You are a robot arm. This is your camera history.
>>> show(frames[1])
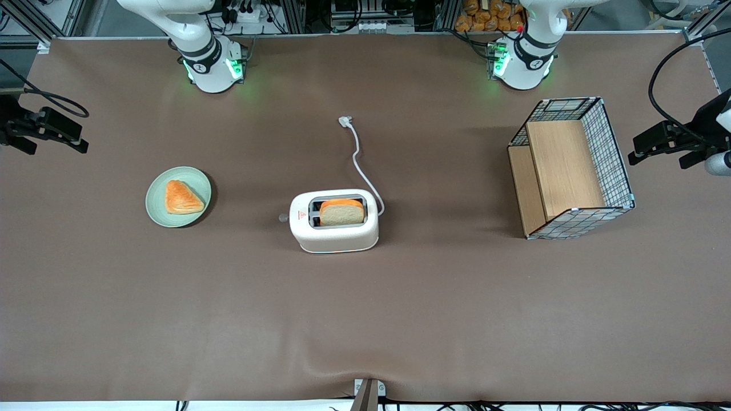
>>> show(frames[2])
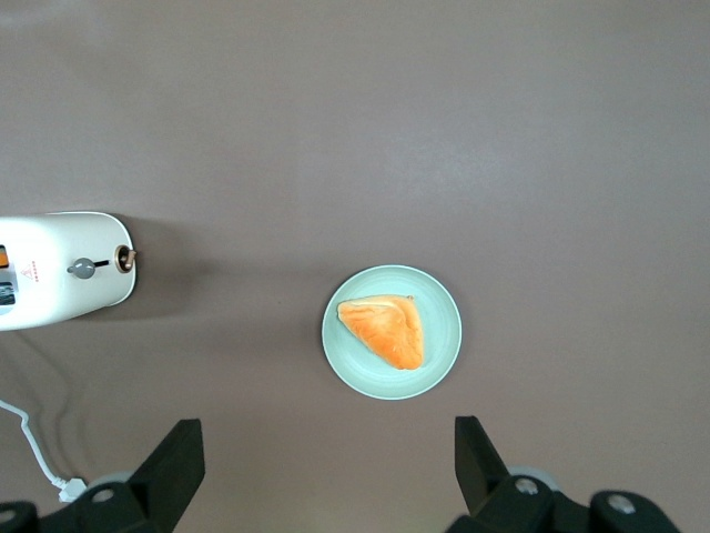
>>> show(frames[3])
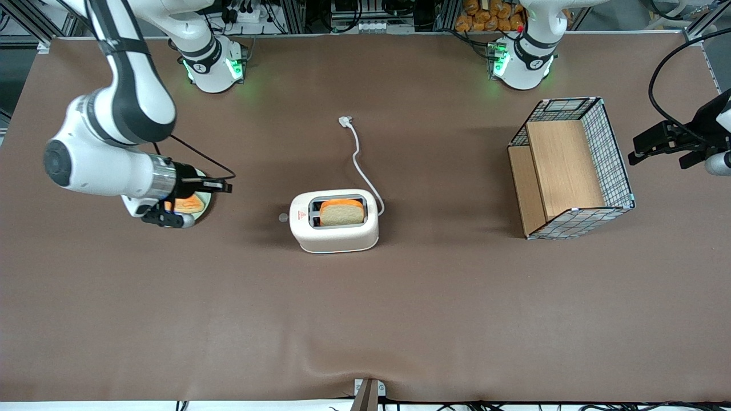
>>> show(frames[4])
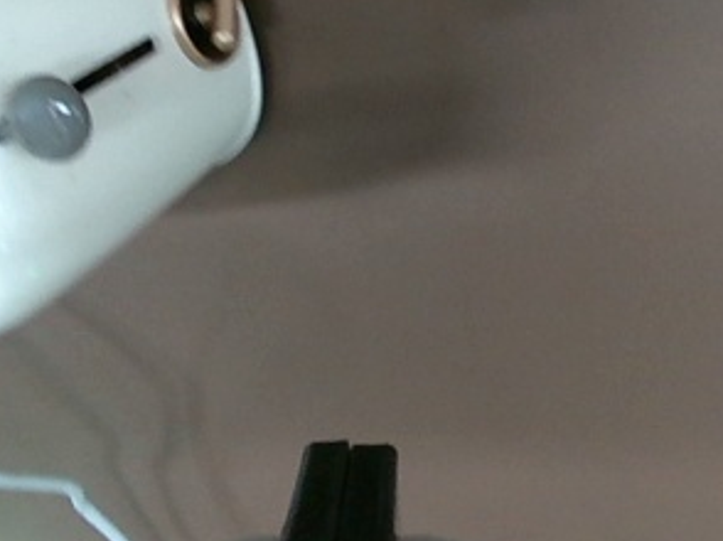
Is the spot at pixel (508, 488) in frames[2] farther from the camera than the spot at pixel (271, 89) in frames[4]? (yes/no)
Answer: no
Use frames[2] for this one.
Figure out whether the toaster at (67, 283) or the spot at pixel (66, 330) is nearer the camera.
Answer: toaster at (67, 283)
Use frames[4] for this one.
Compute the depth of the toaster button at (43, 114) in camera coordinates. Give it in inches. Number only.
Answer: 10.0
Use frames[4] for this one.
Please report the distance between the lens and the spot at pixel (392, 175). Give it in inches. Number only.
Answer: 15.5
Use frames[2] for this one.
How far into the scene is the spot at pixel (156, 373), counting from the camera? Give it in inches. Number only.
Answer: 25.7
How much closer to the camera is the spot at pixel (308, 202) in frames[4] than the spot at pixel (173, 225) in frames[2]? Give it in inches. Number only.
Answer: 8.1
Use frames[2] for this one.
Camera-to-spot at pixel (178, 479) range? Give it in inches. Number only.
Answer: 4.7
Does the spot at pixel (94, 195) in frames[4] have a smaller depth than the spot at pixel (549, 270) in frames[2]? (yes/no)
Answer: yes
